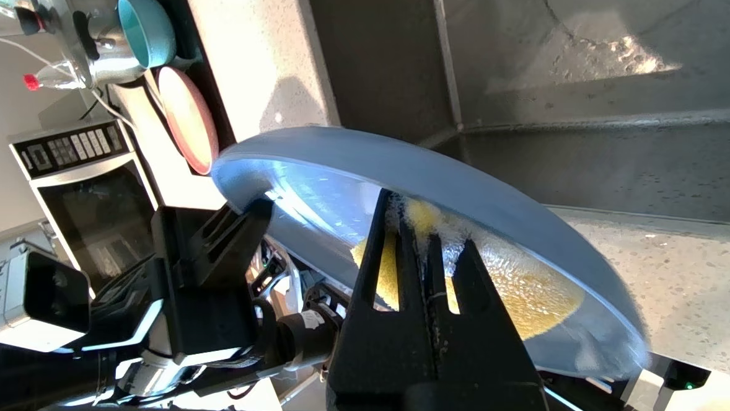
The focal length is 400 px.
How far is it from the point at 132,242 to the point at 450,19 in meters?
1.171

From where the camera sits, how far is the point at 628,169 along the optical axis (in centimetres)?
34.0

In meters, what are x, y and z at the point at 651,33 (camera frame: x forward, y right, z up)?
(0.376, 0.279, 0.168)

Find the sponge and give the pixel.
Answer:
(524, 294)

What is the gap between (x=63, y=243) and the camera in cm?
114.2

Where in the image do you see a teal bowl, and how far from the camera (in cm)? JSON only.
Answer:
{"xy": [145, 30], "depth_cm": 66.2}

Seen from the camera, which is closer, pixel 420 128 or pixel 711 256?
pixel 711 256

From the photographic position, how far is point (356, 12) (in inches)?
18.89

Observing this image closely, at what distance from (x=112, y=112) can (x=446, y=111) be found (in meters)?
1.068

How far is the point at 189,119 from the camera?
2.500 ft

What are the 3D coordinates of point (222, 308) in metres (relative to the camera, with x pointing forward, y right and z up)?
(0.280, -0.100, -0.072)

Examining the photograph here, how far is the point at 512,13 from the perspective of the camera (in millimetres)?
473

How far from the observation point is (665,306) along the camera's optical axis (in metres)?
0.258

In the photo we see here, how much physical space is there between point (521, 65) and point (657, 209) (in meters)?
0.283

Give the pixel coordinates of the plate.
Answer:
[450,181]

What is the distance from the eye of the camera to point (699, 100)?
1.207 ft

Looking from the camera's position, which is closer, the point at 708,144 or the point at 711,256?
the point at 711,256

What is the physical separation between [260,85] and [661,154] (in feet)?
1.553

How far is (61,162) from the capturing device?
1113mm

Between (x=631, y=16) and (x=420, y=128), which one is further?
(x=420, y=128)
